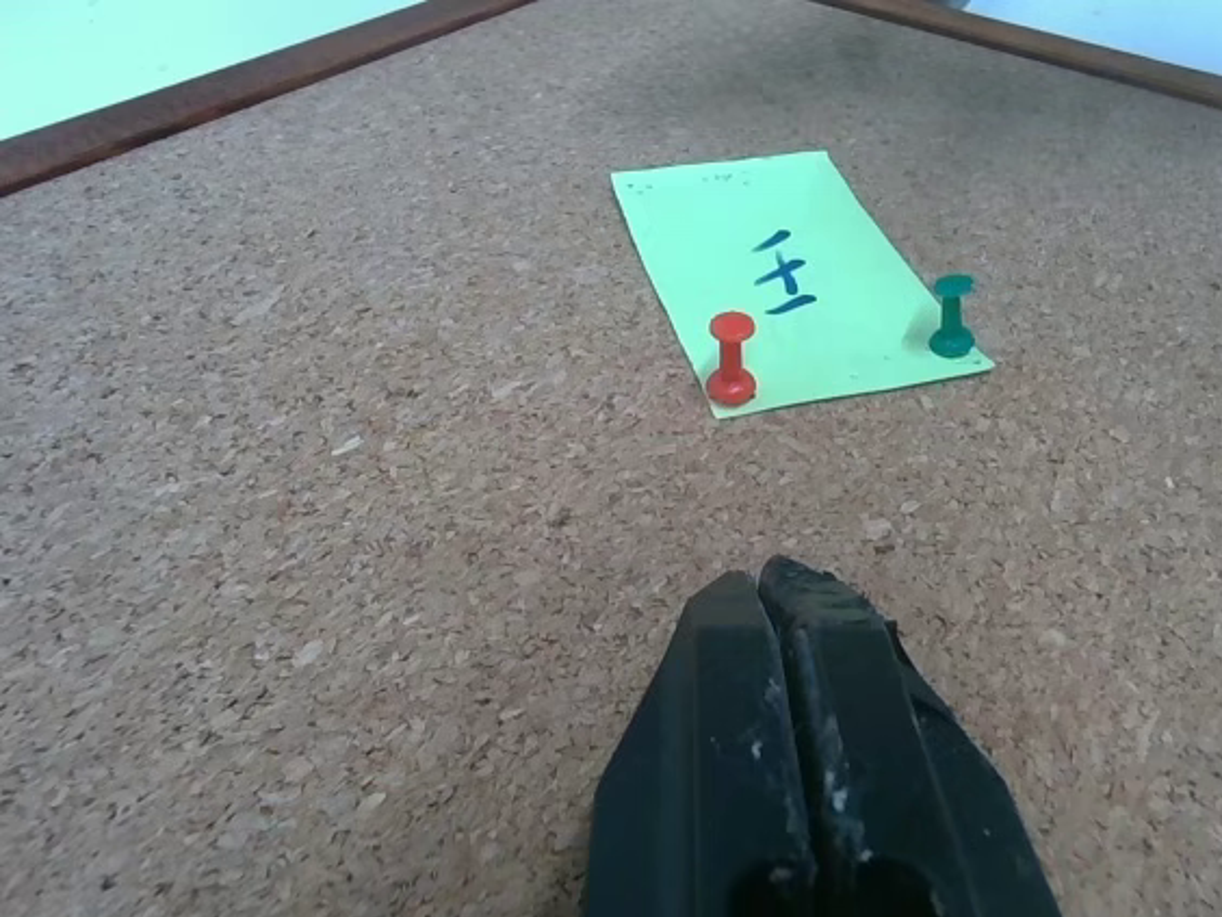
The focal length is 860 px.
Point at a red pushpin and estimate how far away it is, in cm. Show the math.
Position in the image: (733, 360)
Endpoints: (731, 313), (731, 406)
Size in the image = 406 - 313 = 93 px
Physical size ≈ 1.5 cm
Distance = focal length · physical size / size in the image = 860 · 1.5 / 93 = 13.9 cm
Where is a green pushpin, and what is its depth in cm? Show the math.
Position in the image: (952, 319)
Endpoints: (952, 274), (952, 356)
Size in the image = 356 - 274 = 82 px
Physical size ≈ 1.4 cm
Distance = focal length · physical size / size in the image = 860 · 1.4 / 82 = 14.7 cm
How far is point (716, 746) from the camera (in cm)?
6.5
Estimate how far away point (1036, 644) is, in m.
0.110
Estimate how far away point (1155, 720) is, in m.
0.104
